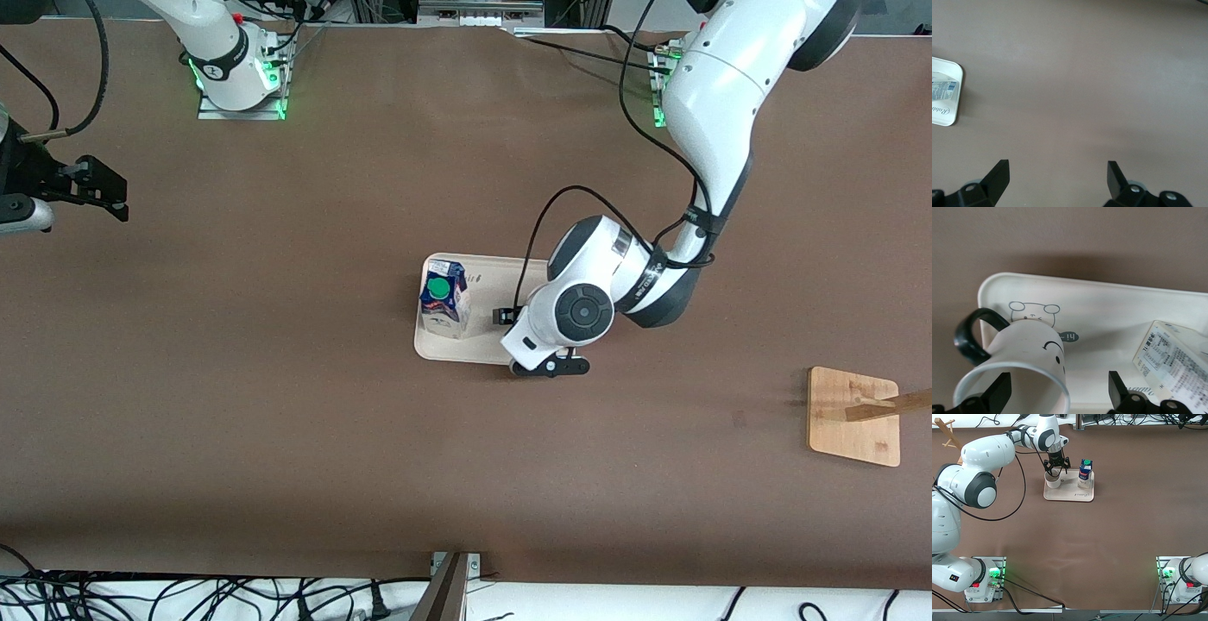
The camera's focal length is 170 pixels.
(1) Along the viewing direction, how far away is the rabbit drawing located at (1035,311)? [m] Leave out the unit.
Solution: 0.204
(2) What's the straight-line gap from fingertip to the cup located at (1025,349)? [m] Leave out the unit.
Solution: 0.046
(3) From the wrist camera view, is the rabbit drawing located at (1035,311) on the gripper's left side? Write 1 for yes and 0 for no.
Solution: 1
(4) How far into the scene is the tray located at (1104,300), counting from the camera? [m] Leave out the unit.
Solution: 0.205
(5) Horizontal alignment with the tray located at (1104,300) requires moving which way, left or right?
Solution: right
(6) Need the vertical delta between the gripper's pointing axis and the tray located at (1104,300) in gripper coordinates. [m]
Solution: up: 0.074
